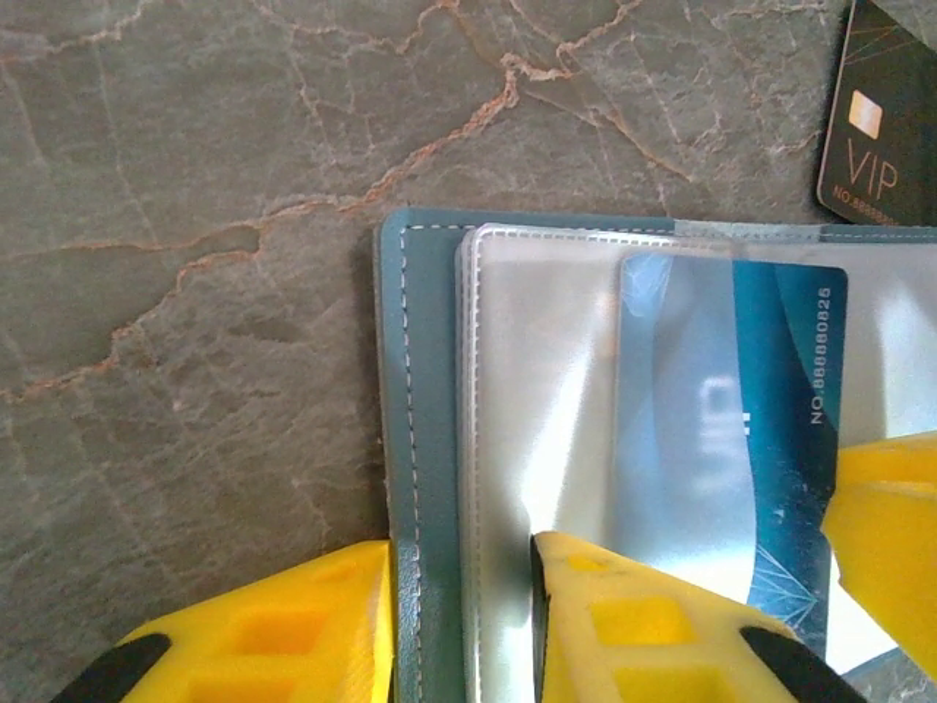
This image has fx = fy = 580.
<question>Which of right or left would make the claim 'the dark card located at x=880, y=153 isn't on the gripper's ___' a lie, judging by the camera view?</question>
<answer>right</answer>
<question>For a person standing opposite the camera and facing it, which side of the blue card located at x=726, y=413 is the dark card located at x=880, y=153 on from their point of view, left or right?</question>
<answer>left</answer>
